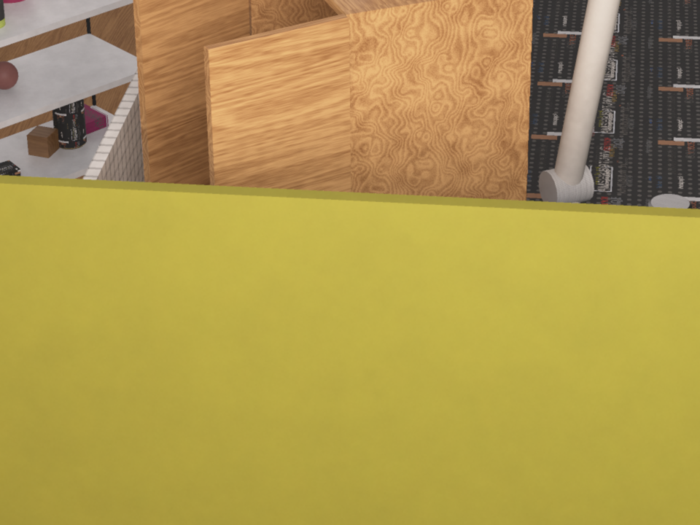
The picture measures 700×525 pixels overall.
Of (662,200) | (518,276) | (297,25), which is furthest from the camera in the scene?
(662,200)

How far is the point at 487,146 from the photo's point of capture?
2.988 meters

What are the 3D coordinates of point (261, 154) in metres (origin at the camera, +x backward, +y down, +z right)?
(-2.835, -0.138, -0.114)

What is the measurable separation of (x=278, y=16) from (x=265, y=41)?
19.11 inches

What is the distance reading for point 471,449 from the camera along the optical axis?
2.622m

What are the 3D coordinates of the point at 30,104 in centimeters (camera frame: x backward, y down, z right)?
(-436.5, -31.2, -63.1)

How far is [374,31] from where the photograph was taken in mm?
2842

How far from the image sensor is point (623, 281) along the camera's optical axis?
248.4 cm

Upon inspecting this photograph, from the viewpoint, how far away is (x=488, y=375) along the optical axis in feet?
8.426

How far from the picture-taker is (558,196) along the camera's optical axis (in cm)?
331.6

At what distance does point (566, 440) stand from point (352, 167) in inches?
20.95

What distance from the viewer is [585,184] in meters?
3.330

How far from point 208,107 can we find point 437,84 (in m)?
0.327

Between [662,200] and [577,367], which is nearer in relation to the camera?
[577,367]

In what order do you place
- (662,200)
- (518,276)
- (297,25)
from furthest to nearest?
1. (662,200)
2. (297,25)
3. (518,276)

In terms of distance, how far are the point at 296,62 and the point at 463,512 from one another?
60.7 centimetres

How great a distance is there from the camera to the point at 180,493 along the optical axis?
2.707 metres

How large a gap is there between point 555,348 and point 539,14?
1813mm

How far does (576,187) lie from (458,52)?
0.495 metres

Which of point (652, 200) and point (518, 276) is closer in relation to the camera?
point (518, 276)

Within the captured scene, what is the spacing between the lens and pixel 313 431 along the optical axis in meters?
2.637

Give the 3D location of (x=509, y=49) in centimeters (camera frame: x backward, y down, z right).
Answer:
(-292.7, -28.3, 21.1)

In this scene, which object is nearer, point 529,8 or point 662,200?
point 529,8
